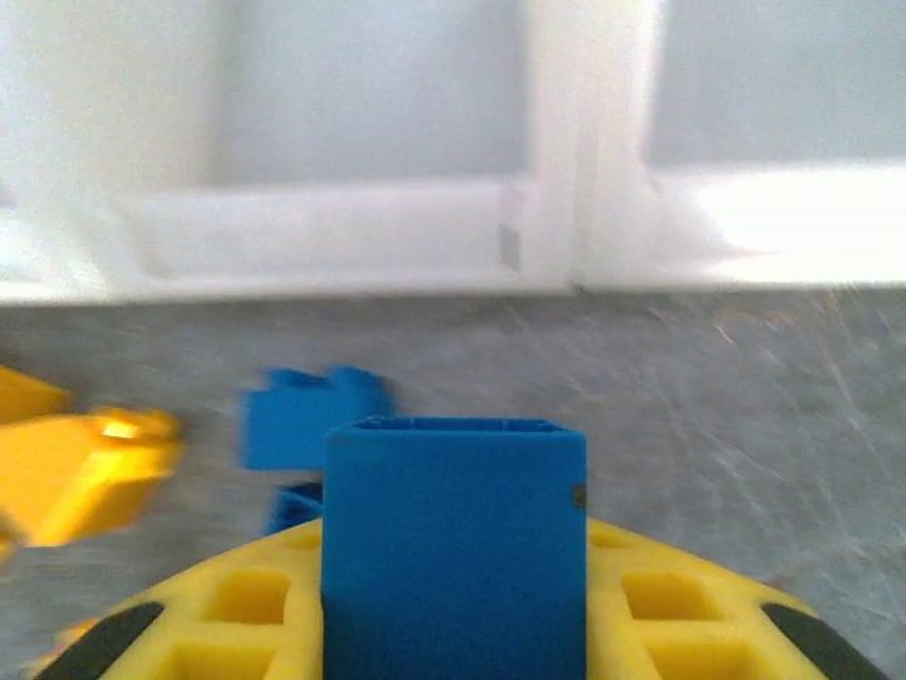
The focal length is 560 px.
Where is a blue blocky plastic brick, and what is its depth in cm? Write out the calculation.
Location: (455, 544)
Edge pixels: (323, 548), (585, 548)
Apparent size = 585 - 323 = 262 px
Real size ~ 3.1 cm
Distance = focal length * real size / apparent size = 560 * 3.1 / 262 = 6.6 cm
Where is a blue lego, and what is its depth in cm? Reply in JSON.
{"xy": [297, 503], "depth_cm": 13.9}
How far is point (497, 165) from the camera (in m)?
0.167
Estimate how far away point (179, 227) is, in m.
0.130
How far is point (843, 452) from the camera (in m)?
0.146
